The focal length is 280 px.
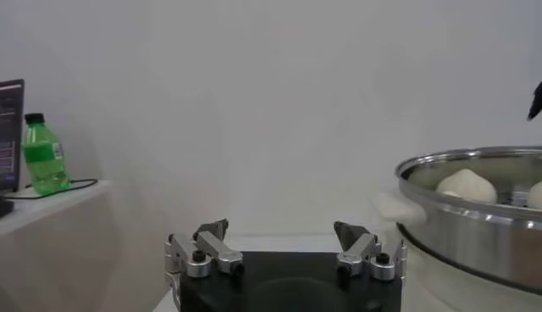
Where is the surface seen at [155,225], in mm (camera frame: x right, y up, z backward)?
(-332, -195, -788)

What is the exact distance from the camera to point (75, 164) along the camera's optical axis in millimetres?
792

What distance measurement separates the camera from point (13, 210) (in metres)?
0.50

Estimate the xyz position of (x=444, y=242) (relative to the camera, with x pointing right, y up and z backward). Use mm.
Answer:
(176, -87, -283)

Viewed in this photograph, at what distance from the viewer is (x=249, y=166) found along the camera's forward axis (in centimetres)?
69.7

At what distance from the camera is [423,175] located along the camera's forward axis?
0.42 meters

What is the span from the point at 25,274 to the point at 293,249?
3.060 ft

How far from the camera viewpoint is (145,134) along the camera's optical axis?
0.73m

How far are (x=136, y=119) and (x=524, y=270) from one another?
2.555ft

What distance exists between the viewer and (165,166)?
74.1 centimetres

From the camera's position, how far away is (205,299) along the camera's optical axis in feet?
0.41

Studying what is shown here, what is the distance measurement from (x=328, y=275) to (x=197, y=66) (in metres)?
0.63

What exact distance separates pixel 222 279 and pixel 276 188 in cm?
55.5

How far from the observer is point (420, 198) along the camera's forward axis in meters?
0.30

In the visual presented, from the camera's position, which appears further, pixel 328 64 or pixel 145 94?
pixel 145 94

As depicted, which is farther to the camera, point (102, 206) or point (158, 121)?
point (102, 206)

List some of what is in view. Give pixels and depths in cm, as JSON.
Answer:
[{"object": "green bottle", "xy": [41, 157], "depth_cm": 56.8}, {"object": "steamer", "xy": [474, 229], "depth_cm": 25.3}, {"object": "bun", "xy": [466, 185], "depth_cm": 39.7}]

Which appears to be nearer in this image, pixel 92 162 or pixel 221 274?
pixel 221 274
